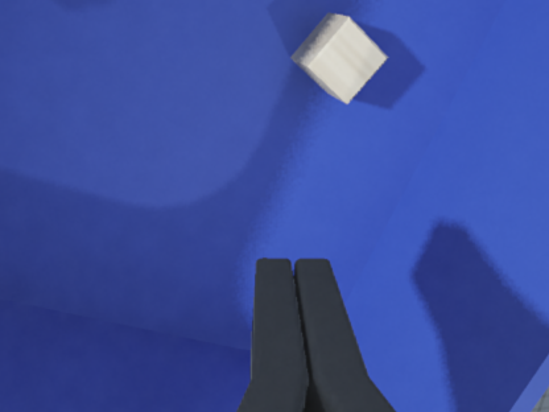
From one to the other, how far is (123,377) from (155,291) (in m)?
0.036

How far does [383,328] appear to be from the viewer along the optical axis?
20.8cm

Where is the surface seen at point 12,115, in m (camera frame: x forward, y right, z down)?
(0.167, -0.082, -0.028)

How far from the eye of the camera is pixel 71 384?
6.59 inches

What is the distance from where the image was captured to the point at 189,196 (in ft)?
0.639

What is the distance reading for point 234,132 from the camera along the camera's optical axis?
19.0 centimetres

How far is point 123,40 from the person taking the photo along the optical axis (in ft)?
0.550

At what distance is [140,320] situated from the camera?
0.687 ft

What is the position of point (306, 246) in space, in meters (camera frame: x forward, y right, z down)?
(0.217, 0.012, 0.016)

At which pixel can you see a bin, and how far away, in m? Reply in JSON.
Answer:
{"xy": [176, 141], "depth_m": 0.185}

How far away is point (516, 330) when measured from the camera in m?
0.158

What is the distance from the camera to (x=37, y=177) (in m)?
0.177

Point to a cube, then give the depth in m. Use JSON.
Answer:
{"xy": [339, 57], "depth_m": 0.170}
